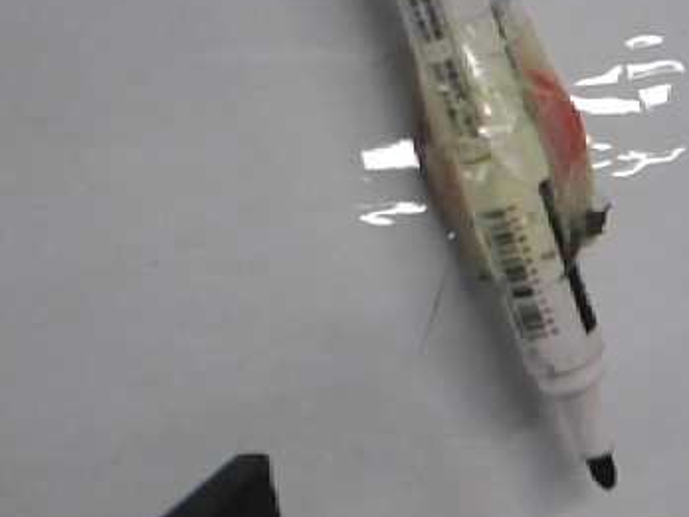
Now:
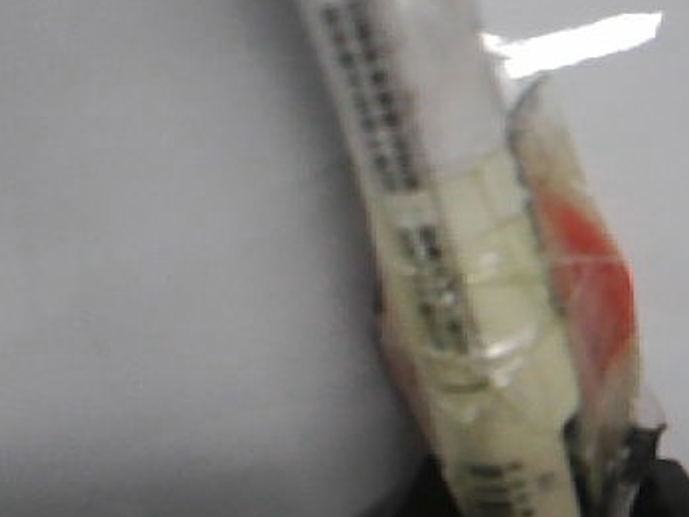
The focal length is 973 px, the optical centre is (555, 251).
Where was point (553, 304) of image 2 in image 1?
[526, 109]
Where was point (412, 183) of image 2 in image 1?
[439, 34]
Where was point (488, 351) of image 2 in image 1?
[488, 133]
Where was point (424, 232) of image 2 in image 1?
[447, 63]
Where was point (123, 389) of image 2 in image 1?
[266, 193]
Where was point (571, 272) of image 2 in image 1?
[538, 97]
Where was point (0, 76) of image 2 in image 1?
[199, 1]
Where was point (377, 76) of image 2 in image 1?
out of view
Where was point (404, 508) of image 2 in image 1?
on the gripper
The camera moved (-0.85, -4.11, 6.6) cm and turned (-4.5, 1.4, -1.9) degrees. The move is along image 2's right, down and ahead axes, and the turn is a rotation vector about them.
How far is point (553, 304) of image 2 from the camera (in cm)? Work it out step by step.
Same point in image 1: (526, 109)
Lens distortion: small
Corrected for the turn = (526, 109) rotated by (4.5, -1.4, 1.9) degrees = (508, 28)
Disparity in y = 28 - 304 = -276 px
Pixels from centre = 28 - 251 = -223 px
Depth = (focal length * move down - pixels from centre * move ahead) / disparity = (973 * (-4.11) - (-223) * 6.6) / (-276) = (-3999.03 - (-1471.8)) / (-276) = -2527.23 / (-276) = 9.2 cm
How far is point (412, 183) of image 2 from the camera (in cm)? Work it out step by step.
Same point in image 1: (439, 34)
Lens distortion: small
Corrected for the turn = (439, 34) rotated by (4.5, -1.4, 1.9) degrees = (421, -53)
Disparity in y = -53 - 183 = -236 px
Pixels from centre = -53 - 251 = -304 px
Depth = (focal length * move down - pixels from centre * move ahead) / disparity = (973 * (-4.11) - (-304) * 6.6) / (-236) = (-3999.03 - (-2006.4)) / (-236) = -1992.63 / (-236) = 8.4 cm
